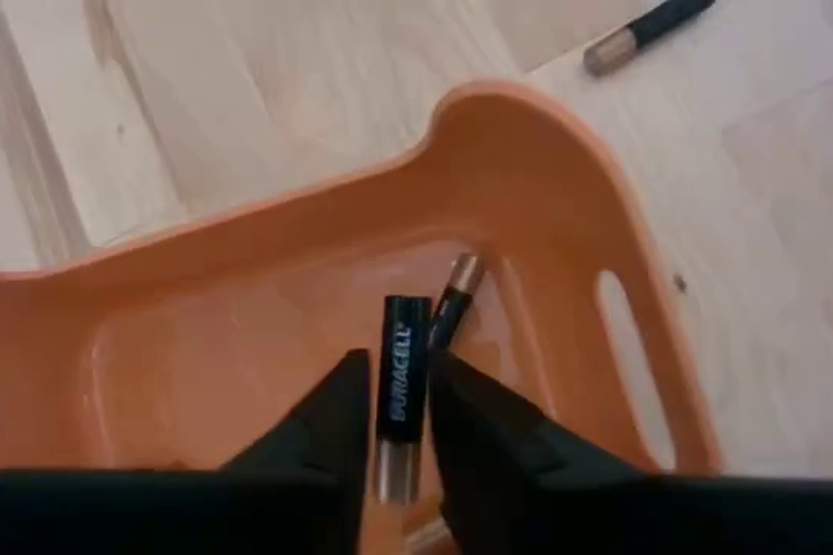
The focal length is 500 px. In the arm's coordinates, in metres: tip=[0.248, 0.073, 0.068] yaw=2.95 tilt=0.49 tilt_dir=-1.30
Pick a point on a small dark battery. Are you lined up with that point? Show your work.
Small dark battery: pixel (408, 309)
Where the gripper would land: (403, 365)
Error right in the picture ≈ 0.003 m
Error up in the picture ≈ 0.013 m
Picture right, in the arm's axes = (cos(yaw), sin(yaw)) = (cos(2.95), sin(2.95)) = (-0.982, 0.190)
Picture up, in the arm's axes = (-sin(yaw), cos(yaw)) = (-0.190, -0.982)
Move = error right × picture right + error up × picture up = 0.003 × (-0.982, 0.190) + 0.013 × (-0.190, -0.982) = (-0.005, -0.012) m
Target = tip + move = (0.248, 0.073) + (-0.005, -0.012) = (0.243, 0.061) m
Distance to move = √((-0.005)² + (-0.012)²) = 0.013 m
Lined up (within 0.02 m)? 0.013 < 0.02, so yes
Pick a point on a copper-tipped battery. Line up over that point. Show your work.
Copper-tipped battery: pixel (614, 51)
Where the gripper would land: (403, 365)
Error right in the picture ≈ 0.065 m
Error up in the picture ≈ 0.104 m
Picture right, in the arm's axes = (cos(yaw), sin(yaw)) = (cos(2.95), sin(2.95)) = (-0.982, 0.190)
Picture up, in the arm's axes = (-sin(yaw), cos(yaw)) = (-0.190, -0.982)
Move = error right × picture right + error up × picture up = 0.065 × (-0.982, 0.190) + 0.104 × (-0.190, -0.982) = (-0.084, -0.090) m
Target = tip + move = (0.248, 0.073) + (-0.084, -0.090) = (0.164, -0.017) m
Distance to move = √((-0.084)² + (-0.090)²) = 0.123 m
Already lined up (within 0.02 m)? 0.123 ≥ 0.02, so no
